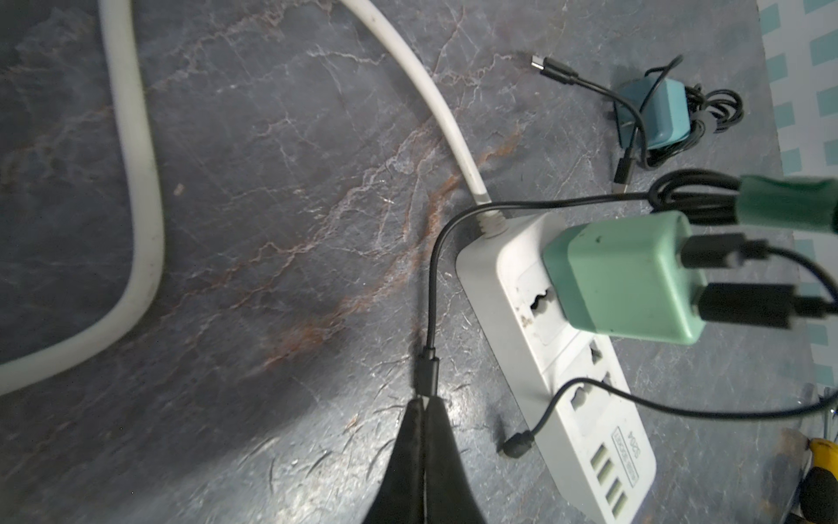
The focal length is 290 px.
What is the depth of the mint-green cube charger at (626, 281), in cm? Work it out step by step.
Actual size ≈ 4.3 cm
Edges: (617, 219), (634, 337)
Size in the image = √((634 − 617)² + (337 − 219)²) = 119 px
Depth = focal length × actual size / size in the image = 290 × 4.3 / 119 = 10.5 cm
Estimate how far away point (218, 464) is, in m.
0.100
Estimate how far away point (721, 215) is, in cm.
10.5
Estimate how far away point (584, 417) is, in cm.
14.0
